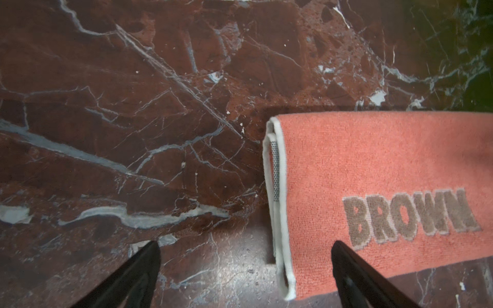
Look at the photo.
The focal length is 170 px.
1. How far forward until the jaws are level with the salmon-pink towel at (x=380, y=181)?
7.0 centimetres
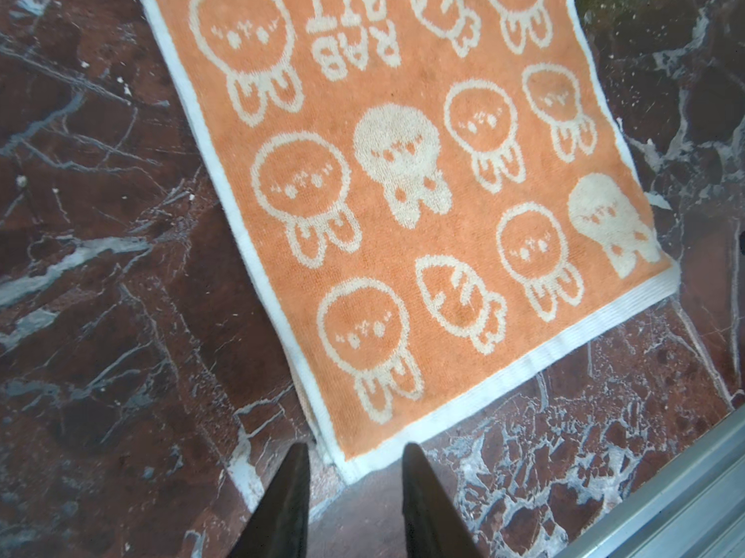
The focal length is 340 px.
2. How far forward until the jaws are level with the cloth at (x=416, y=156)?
13.8 centimetres
